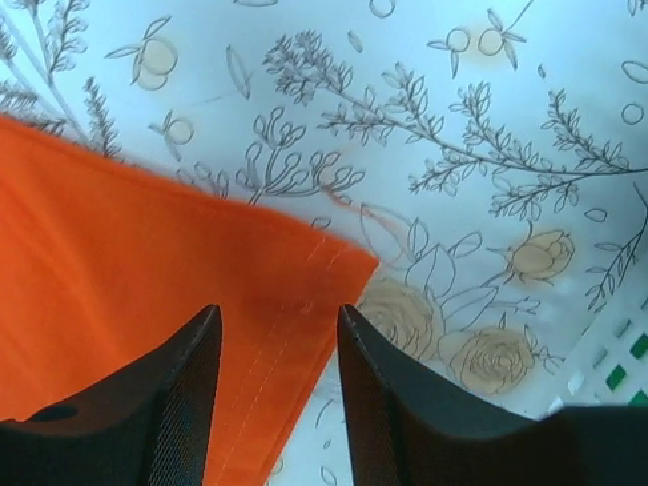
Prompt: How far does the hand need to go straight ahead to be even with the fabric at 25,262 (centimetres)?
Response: Around 1.7 cm to go.

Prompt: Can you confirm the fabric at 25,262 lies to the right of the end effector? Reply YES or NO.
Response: NO

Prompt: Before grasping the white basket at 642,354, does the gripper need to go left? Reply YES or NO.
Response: NO

